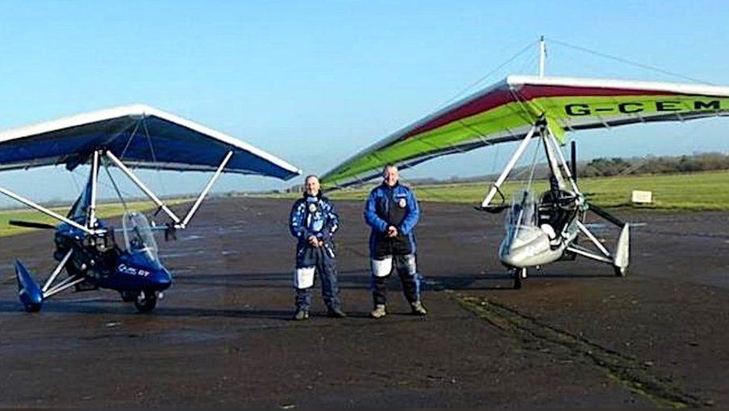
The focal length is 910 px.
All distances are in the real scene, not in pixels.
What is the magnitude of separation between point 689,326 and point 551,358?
7.15 ft

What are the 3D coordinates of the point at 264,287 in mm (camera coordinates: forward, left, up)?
(15471, 1701, -1405)

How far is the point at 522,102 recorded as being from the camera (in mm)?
13381

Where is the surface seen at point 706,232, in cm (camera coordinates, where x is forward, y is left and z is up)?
(2351, -884, -71)

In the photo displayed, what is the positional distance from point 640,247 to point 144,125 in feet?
39.5

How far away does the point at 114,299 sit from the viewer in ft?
49.4

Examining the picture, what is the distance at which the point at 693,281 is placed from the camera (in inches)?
526

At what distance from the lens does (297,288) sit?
1144 cm

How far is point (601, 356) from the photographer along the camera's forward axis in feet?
26.4

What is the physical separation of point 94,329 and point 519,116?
7168 mm

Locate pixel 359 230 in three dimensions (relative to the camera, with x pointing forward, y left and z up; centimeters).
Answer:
(3437, 20, -95)

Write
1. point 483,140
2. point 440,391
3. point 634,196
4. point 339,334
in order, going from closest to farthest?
point 440,391 < point 339,334 < point 483,140 < point 634,196

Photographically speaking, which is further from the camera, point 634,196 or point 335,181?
point 634,196

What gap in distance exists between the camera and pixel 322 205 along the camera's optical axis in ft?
38.2

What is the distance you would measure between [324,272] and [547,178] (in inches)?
192

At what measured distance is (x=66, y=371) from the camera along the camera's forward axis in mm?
8608

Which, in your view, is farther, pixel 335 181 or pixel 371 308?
pixel 335 181

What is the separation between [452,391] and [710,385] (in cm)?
187

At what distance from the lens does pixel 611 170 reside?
23285 mm

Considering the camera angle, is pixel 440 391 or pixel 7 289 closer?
pixel 440 391

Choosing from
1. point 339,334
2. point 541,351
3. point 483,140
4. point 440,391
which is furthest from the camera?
point 483,140

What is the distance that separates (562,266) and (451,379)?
9664mm

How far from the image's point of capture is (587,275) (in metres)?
14.9
